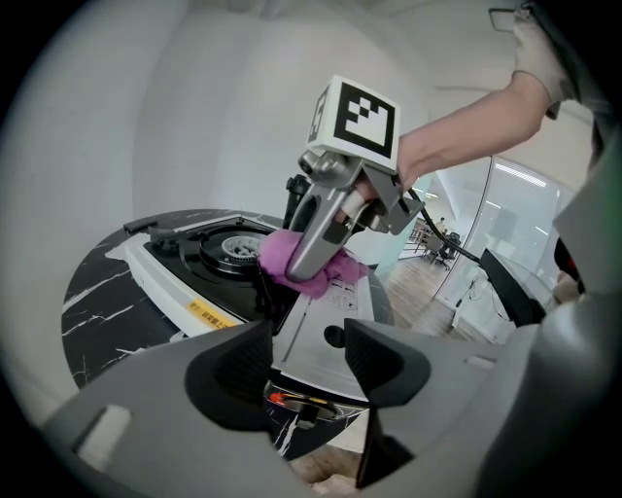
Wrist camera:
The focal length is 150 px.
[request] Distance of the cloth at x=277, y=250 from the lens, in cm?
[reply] About 15 centimetres.
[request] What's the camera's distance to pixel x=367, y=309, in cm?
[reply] Approximately 15 centimetres.
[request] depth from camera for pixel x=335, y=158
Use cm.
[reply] That's 11 centimetres.
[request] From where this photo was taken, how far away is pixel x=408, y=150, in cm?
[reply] About 11 centimetres.
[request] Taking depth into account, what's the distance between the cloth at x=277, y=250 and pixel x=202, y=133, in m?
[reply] Estimated: 0.91 metres.
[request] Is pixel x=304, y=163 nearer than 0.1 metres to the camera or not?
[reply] no
